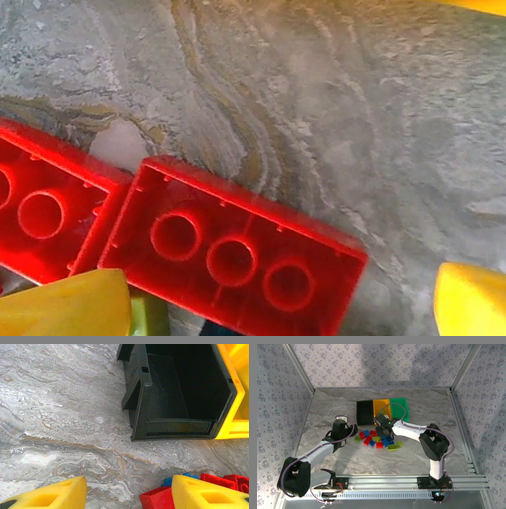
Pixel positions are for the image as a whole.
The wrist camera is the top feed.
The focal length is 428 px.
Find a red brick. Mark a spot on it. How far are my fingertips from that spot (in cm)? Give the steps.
Where the fingertips would meet: at (282, 287), depth ≈ 9.3 cm
Red brick: at (237, 262), depth ≈ 11.6 cm
Forward = object depth − fingertip depth = 11.6 − 9.3 = 2.3 cm
Right of the fingertips ≈ -1.2 cm
Down from the fingertips ≈ 0.2 cm
Distance = √(forward² + right² + down²) = √(2.3² + (-1.2)² + 0.2²) = 2.6 cm
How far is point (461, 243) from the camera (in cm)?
13.1
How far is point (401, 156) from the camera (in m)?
0.131
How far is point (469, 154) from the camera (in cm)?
13.1
